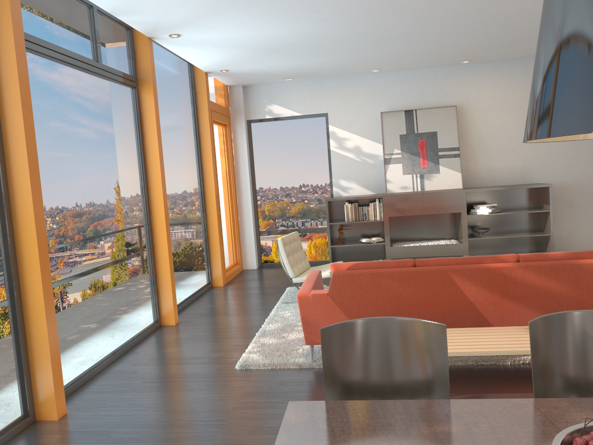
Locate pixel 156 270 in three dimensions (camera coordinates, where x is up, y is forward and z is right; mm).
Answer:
(-587, 5706, -1560)

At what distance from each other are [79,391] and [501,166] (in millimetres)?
7004

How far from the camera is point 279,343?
15.6 feet

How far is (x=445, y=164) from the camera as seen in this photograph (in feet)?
26.8

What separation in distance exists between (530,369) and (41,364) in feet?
11.5

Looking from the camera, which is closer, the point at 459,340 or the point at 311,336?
the point at 459,340

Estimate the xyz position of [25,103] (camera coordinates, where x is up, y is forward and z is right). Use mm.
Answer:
(761, 3411, -1802)

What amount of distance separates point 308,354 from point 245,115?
17.6 feet

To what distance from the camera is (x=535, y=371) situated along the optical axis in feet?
6.17

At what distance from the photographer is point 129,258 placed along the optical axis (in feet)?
17.0

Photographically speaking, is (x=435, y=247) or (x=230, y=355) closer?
(x=230, y=355)

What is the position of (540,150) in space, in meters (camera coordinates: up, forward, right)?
(1.08, 8.25, 3.92)

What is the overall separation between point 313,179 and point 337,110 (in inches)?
48.6

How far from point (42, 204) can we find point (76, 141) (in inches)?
39.1

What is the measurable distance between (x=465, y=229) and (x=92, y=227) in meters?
5.51

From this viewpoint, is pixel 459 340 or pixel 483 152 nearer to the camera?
pixel 459 340

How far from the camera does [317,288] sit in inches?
177

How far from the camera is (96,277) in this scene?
14.9ft

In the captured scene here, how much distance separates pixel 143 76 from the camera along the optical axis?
217 inches

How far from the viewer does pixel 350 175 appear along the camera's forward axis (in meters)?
8.70

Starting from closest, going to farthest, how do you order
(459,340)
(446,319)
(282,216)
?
1. (459,340)
2. (446,319)
3. (282,216)

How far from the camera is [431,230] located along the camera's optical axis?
26.1 feet

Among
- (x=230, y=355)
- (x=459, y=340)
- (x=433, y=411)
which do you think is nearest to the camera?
(x=433, y=411)
